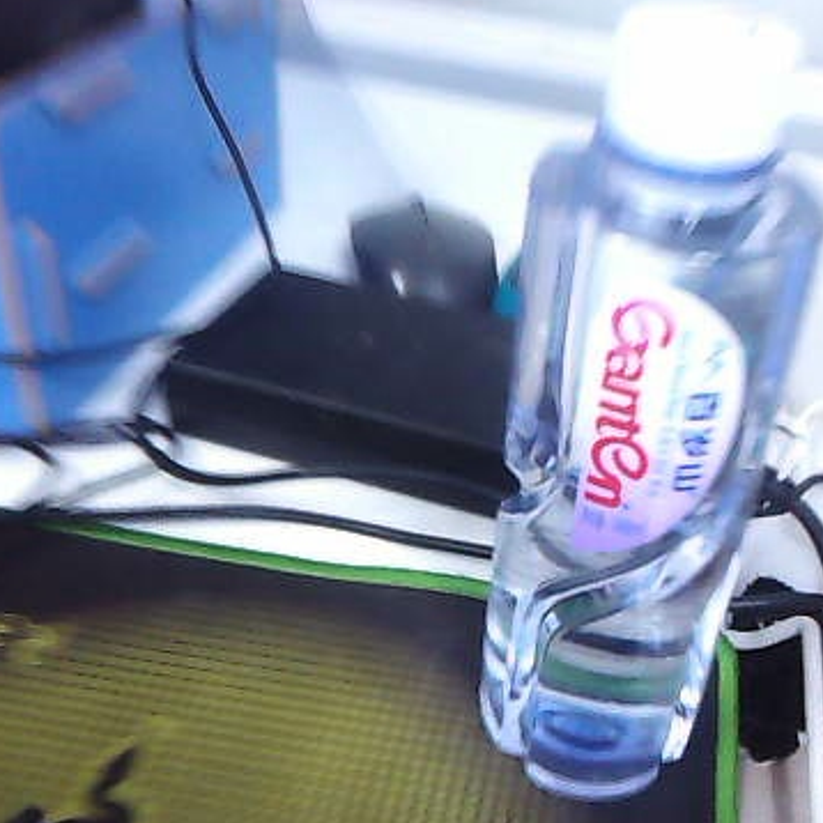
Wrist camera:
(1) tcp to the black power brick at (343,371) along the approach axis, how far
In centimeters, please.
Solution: 24.4 cm
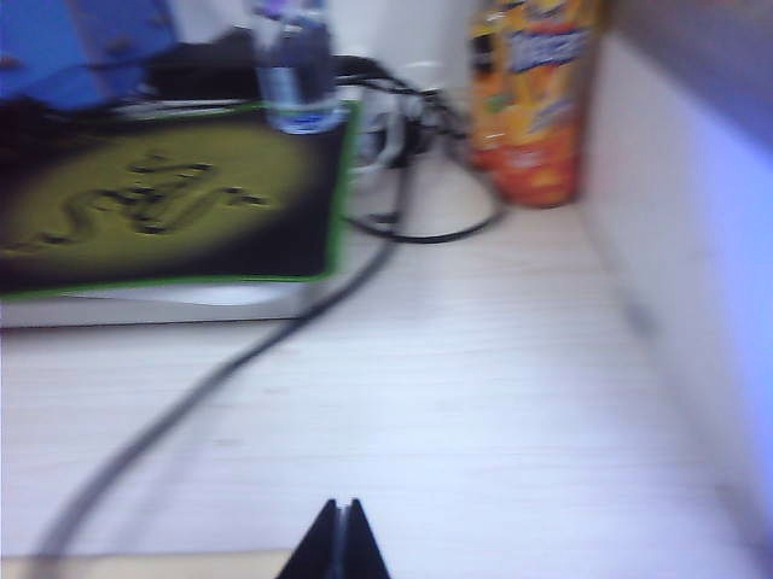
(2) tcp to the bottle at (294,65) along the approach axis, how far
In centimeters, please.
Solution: 35.0 cm
